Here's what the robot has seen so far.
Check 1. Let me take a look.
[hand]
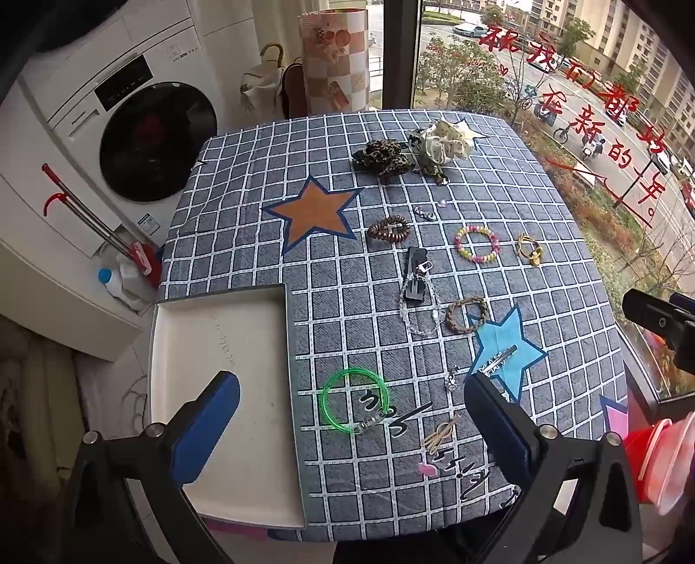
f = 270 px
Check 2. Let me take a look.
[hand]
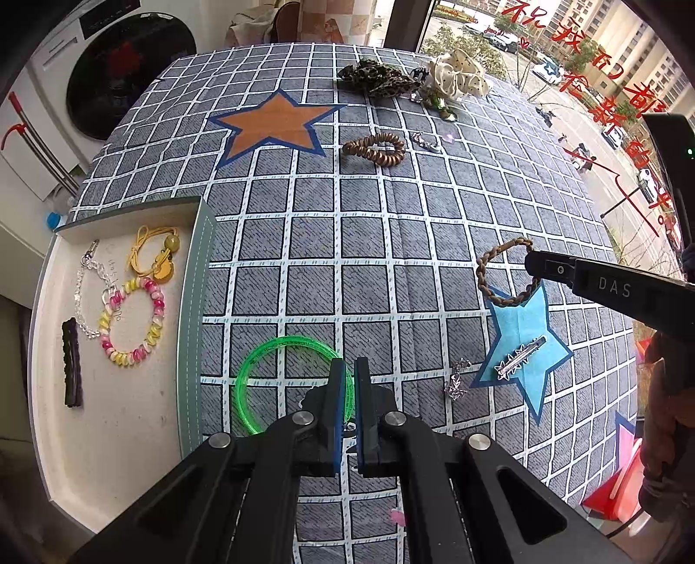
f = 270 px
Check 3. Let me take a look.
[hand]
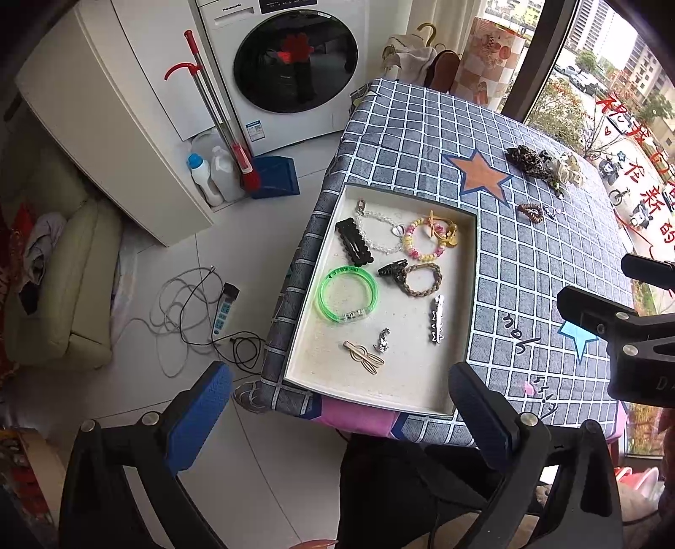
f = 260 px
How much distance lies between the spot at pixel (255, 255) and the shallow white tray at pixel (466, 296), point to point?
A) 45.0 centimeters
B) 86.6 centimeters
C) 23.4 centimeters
B
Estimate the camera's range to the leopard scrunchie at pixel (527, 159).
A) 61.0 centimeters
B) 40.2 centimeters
B
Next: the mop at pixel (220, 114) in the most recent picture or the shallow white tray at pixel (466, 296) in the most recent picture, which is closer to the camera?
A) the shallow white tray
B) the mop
A
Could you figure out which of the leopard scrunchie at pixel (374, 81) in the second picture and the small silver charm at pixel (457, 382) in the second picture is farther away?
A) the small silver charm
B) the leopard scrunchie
B
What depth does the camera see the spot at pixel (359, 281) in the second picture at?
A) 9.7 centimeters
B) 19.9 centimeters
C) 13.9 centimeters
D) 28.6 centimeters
B
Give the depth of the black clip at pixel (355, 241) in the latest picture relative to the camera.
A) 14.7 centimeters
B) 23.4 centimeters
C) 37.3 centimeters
C
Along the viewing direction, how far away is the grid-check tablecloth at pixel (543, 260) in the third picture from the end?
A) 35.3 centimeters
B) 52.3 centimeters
A
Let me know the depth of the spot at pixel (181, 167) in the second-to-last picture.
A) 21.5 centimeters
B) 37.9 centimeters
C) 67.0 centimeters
A
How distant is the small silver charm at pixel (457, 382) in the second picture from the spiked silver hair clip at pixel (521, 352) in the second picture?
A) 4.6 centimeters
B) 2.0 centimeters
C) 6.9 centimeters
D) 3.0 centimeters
C
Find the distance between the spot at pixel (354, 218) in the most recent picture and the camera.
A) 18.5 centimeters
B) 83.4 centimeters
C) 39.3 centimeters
C
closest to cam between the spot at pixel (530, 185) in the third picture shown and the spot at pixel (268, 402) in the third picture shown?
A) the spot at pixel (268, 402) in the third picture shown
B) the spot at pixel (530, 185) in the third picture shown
A
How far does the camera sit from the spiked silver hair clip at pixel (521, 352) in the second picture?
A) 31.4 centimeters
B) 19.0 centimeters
B
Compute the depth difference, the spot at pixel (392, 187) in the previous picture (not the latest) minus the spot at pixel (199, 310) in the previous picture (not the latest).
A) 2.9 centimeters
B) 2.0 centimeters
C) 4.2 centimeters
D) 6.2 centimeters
D
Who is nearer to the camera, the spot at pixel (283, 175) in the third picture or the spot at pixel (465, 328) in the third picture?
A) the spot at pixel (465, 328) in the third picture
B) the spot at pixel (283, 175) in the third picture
A
